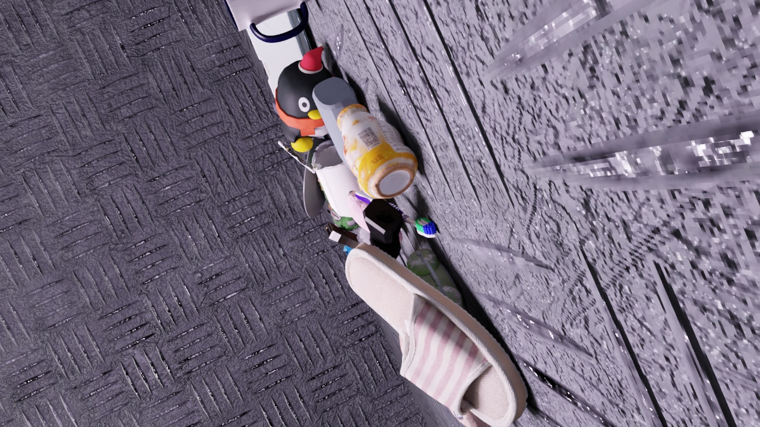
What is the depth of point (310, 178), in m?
1.013
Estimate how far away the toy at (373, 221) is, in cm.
78.6
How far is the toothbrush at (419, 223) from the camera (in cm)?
66.5
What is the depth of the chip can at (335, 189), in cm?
100.0
